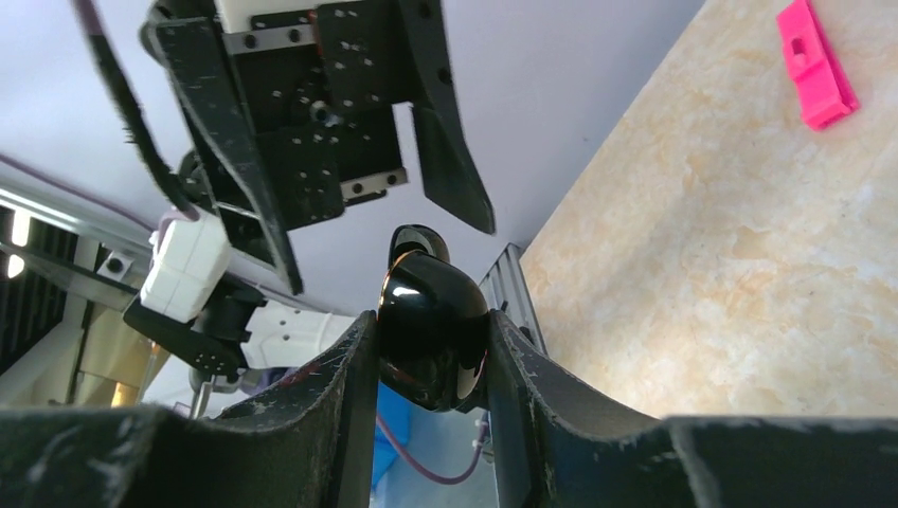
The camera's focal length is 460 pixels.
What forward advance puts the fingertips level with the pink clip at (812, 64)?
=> 26.9 cm
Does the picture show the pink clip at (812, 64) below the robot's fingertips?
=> no
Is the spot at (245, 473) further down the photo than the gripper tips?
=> yes
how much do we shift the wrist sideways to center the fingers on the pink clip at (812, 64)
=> right 29.4 cm
